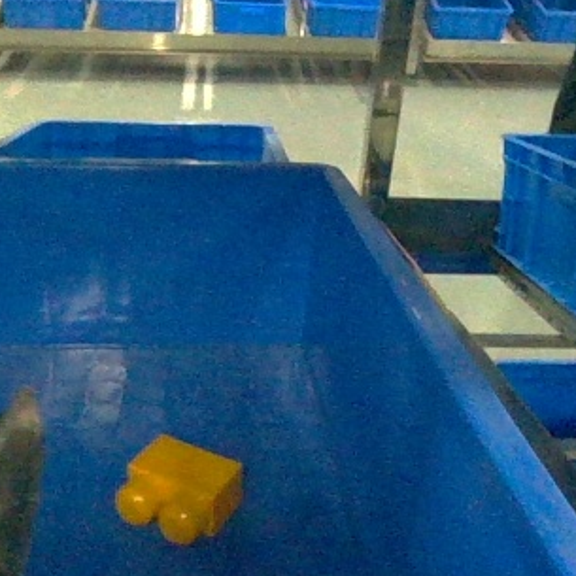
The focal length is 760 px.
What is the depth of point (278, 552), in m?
0.46
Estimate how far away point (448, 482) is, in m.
0.32
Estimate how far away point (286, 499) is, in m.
0.51
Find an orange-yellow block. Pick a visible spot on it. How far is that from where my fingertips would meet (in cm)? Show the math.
Where the fingertips would meet: at (323, 438), depth ≈ 10.0 cm
Orange-yellow block: at (182, 488), depth ≈ 46.5 cm
Forward = object depth − fingertip depth = 46.5 − 10.0 = 36.5 cm
Right of the fingertips ≈ -5.4 cm
Down from the fingertips ≈ 11.4 cm
Distance = √(forward² + right² + down²) = √(36.5² + (-5.4)² + 11.4²) = 38.6 cm
